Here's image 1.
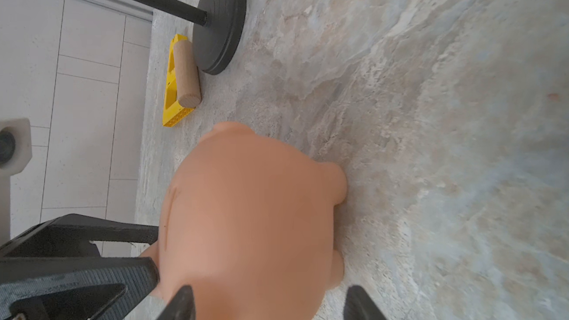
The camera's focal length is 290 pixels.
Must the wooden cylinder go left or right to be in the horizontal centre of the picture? Right.
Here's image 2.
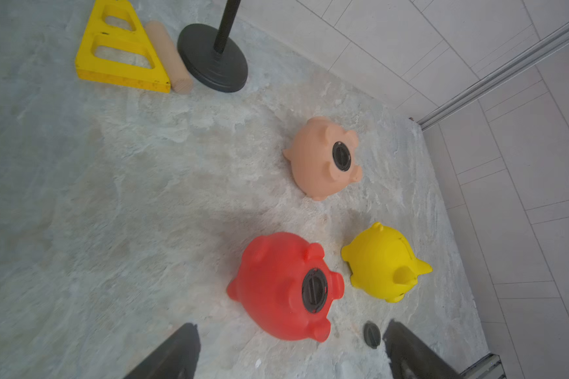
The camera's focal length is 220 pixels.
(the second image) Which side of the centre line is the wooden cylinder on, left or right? Left.
